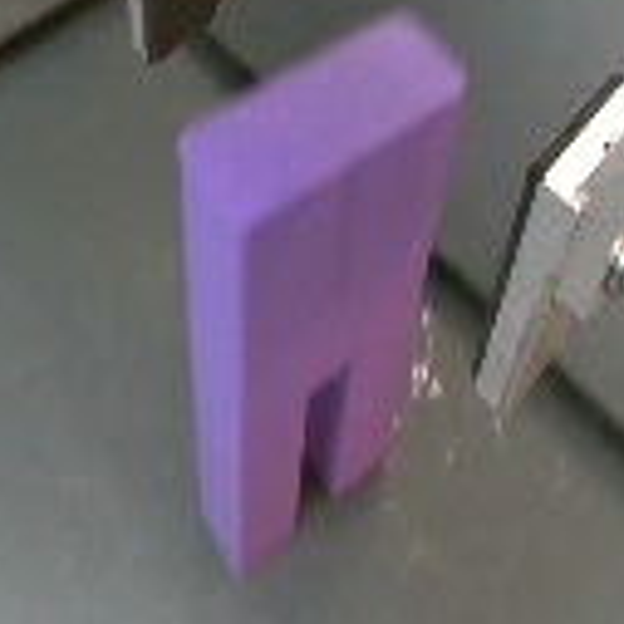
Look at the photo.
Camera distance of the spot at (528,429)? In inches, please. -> About 9 inches.
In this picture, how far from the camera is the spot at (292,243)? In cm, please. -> Approximately 13 centimeters.
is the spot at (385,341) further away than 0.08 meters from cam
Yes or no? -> yes
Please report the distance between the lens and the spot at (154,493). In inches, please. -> 8 inches, roughly.
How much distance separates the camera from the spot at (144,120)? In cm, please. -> Depth: 28 centimeters.
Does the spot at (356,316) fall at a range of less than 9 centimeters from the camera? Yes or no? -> no
